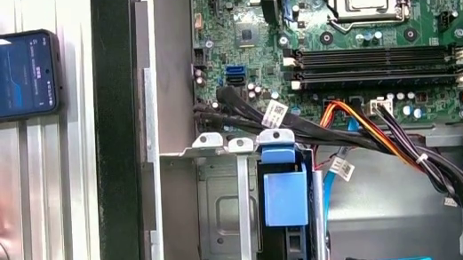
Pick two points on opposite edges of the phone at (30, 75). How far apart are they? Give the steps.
Physical span ≈ 7.8 cm
Edge pixels: (27, 31), (33, 115)
Apparent span = √((33 - 27)² + (115 - 31)²) = 84 px
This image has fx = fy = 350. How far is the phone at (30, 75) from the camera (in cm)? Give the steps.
Depth = focal length × physical span / apparent span = 350 × 7.8 / 84 = 32.5 cm
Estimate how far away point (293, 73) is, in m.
0.297
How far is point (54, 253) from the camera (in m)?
0.336
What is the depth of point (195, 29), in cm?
31.6
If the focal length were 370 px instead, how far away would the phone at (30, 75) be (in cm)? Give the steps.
Depth = focal length × physical span / apparent span = 370 × 7.8 / 84 = 34.4 cm
